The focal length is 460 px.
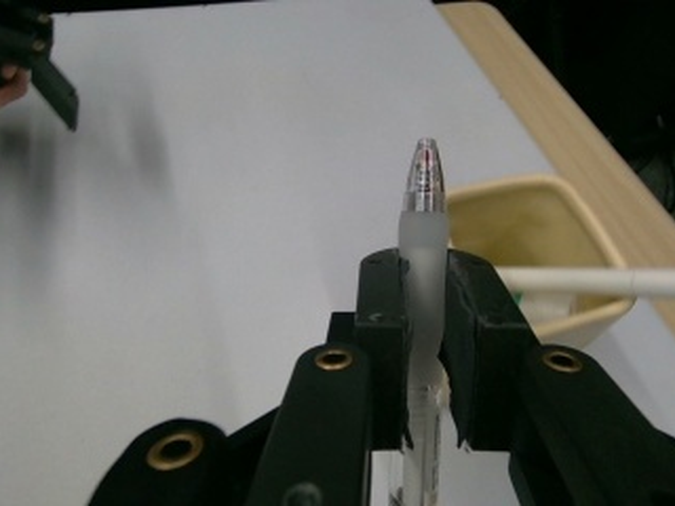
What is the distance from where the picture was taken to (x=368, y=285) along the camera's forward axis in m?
0.085

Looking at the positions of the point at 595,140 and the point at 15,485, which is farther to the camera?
the point at 595,140

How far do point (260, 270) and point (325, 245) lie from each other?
0.048m

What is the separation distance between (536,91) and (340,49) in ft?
0.672

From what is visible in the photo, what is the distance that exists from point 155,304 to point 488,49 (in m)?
0.429

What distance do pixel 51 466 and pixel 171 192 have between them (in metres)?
0.186

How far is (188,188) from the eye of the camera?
13.73 inches

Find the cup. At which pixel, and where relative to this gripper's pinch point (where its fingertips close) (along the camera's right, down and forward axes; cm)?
(549, 239), offset (9.7, -1.6, 12.8)

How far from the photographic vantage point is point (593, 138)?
16.40 inches

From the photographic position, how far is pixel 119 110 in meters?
0.392

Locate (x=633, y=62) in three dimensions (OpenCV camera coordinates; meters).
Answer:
(0.859, -0.554, 1.256)

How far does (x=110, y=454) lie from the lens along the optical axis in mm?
251

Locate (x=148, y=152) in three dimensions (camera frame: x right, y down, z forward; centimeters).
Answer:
(-14.6, -7.8, 36.7)

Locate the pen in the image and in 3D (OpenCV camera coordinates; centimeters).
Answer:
[420,199], at (1.6, -1.0, 8.7)

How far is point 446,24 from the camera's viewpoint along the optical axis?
47.8 cm

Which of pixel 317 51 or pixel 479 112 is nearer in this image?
pixel 479 112

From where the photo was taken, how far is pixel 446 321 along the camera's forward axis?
0.088m

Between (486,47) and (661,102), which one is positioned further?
(661,102)

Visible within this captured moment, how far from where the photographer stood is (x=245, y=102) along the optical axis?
1.316ft
